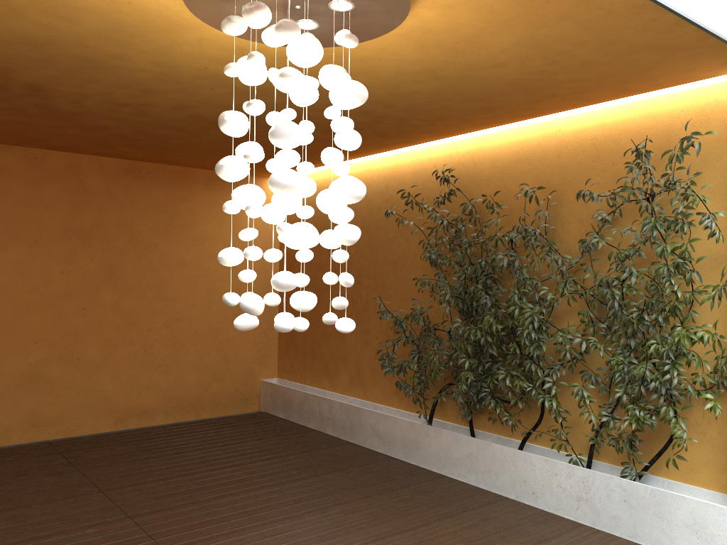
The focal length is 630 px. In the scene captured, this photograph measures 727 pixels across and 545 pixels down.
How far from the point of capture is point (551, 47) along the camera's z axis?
3.44m

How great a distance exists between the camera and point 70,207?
21.8 ft

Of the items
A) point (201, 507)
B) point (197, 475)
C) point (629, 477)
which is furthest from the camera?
point (197, 475)

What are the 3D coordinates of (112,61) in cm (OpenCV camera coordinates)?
(-150, -126, 377)

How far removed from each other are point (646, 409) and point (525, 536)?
3.83 feet

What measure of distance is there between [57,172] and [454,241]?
13.7 feet

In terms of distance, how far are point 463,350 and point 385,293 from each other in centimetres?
170

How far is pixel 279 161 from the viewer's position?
2779mm

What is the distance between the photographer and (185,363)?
743 centimetres

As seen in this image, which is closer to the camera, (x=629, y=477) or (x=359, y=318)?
(x=629, y=477)

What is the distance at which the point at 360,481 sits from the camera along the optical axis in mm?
5290

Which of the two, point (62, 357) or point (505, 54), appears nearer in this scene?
point (505, 54)

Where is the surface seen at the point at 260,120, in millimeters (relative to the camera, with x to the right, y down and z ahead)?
(-848, -1244, 5168)

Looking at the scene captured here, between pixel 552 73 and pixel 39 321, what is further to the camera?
pixel 39 321

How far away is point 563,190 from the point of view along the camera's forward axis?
4.89m

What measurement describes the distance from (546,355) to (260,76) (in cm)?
323

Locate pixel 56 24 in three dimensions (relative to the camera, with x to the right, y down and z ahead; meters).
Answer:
(-1.57, -1.27, 3.22)

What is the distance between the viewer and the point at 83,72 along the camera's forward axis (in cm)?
397

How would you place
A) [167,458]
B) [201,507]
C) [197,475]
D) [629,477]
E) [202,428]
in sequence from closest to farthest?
1. [629,477]
2. [201,507]
3. [197,475]
4. [167,458]
5. [202,428]

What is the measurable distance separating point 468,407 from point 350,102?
3598mm

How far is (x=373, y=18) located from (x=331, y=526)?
3.25 meters

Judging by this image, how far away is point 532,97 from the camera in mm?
4398

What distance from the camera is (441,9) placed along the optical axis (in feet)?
9.78
